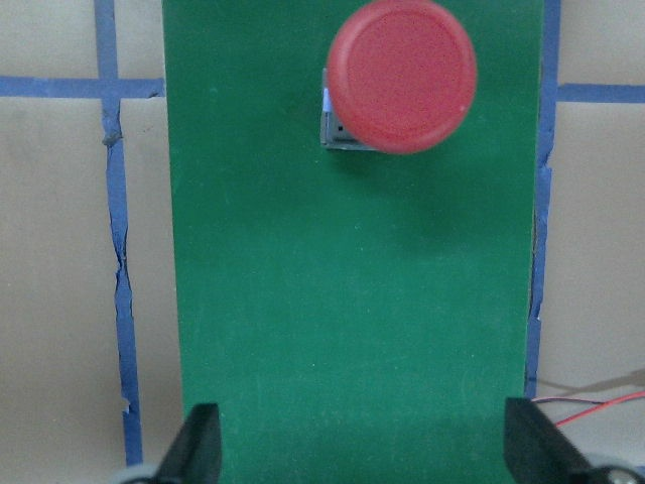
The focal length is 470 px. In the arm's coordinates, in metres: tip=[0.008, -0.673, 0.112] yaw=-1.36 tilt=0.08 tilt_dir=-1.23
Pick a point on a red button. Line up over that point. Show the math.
Red button: pixel (402, 75)
Going straight down, the gripper lands at: (345, 367)
Offset right in the picture ≈ 0.012 m
Offset up in the picture ≈ 0.107 m
Picture right, in the arm's axes = (cos(yaw), sin(yaw)) = (cos(-1.36), sin(-1.36)) = (0.209, -0.978)
Picture up, in the arm's axes = (-sin(yaw), cos(yaw)) = (0.978, 0.209)
Move = offset right · picture right + offset up · picture up = 0.012 · (0.209, -0.978) + 0.107 · (0.978, 0.209) = (0.107, 0.011) m
Goal = tip + move = (0.008, -0.673) + (0.107, 0.011) = (0.115, -0.662) m
Length of the move = √(0.107² + 0.011²) = 0.108 m
Lined up before moving (within 0.02 m)? 0.108 ≥ 0.02, so no
